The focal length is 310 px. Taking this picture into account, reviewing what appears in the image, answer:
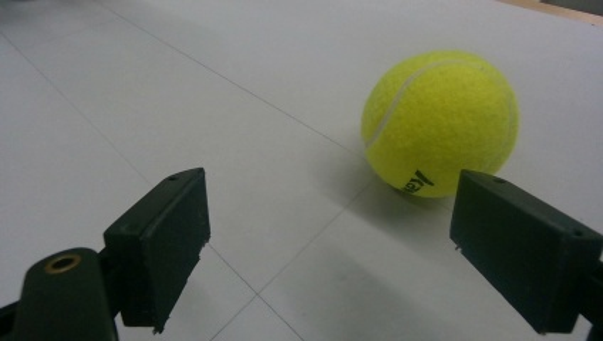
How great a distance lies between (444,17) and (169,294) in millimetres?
349

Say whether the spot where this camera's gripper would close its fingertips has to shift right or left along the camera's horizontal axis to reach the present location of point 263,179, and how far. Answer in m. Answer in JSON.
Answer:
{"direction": "left", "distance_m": 0.029}

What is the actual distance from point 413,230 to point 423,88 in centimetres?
6.6

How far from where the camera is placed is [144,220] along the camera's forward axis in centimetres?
6.5

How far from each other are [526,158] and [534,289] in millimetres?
143

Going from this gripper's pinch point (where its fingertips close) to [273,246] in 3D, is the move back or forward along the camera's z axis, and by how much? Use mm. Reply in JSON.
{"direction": "forward", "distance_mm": 28}

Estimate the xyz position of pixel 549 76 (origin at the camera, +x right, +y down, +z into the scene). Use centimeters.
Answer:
(19.3, -7.3, 23.8)

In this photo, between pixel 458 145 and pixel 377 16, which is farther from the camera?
pixel 377 16

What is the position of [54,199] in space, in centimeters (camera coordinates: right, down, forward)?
(-12.6, 1.5, 15.7)

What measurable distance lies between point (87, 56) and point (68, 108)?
0.075 m

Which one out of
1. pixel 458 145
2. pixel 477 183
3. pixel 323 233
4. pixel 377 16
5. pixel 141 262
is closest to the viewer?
pixel 141 262

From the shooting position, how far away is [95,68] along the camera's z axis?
24.2cm

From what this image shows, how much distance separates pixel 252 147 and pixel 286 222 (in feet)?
0.186

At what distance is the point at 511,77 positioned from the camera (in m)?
0.237

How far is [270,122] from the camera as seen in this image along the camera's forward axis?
0.198 meters

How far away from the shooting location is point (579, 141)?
18.9cm

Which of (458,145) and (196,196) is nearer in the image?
(196,196)

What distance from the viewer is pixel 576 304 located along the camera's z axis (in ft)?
0.199

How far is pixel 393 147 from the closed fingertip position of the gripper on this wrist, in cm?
3.6

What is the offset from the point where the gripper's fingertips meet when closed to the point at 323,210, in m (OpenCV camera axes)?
(0.002, 0.014, 0.041)

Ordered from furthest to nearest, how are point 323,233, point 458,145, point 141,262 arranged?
point 323,233 > point 458,145 > point 141,262

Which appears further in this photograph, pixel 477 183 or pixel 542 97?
pixel 542 97

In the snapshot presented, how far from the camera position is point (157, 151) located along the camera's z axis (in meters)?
0.181

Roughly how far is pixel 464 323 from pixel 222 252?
0.102 m

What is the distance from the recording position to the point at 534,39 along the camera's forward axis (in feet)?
0.918

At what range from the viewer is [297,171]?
17.1 cm

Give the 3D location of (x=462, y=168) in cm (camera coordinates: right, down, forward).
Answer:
(6.4, -0.1, 12.2)
